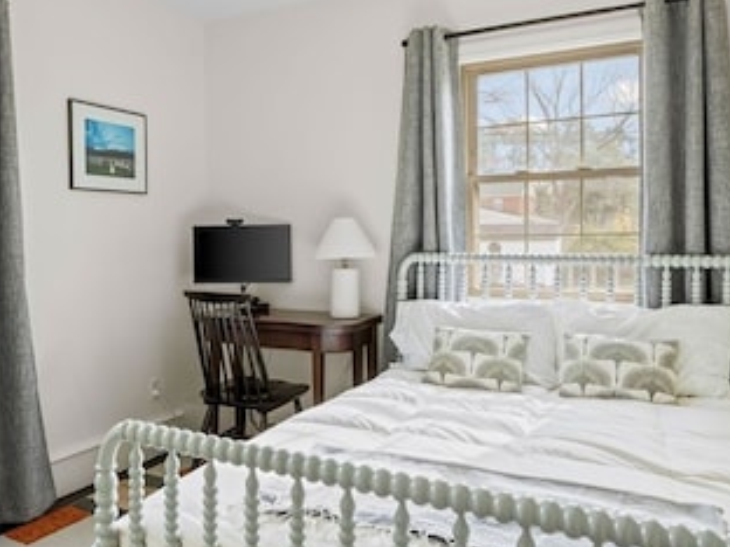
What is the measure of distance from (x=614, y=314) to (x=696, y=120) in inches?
34.7

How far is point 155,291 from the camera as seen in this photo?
3791mm

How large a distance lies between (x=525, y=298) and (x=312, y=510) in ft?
7.22

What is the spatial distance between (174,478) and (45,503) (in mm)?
1732

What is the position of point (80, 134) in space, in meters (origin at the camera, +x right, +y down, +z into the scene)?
(-1.41, -0.69, 3.18)

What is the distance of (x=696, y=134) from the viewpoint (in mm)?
3015

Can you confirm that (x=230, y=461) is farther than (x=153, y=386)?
No

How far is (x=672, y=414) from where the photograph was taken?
248cm

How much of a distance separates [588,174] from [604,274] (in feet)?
1.62

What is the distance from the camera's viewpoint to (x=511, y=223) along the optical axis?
11.8 feet

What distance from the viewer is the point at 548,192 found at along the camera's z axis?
3.52 m

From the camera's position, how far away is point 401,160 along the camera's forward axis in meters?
3.52

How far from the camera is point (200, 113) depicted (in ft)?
13.6

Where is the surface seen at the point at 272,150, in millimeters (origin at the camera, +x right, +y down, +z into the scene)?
(-570, -736, 3984)

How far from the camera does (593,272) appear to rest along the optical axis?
3.37m

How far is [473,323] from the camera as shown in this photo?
3.06m

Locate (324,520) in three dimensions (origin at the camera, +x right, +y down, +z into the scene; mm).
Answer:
(-96, 523, 1456)

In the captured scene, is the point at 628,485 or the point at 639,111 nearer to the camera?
the point at 628,485

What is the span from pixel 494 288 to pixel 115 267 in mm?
1974

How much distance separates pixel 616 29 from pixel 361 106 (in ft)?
4.20

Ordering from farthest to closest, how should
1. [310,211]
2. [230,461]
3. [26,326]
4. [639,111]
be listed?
[310,211] → [639,111] → [26,326] → [230,461]

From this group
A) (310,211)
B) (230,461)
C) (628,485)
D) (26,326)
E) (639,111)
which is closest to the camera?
(230,461)
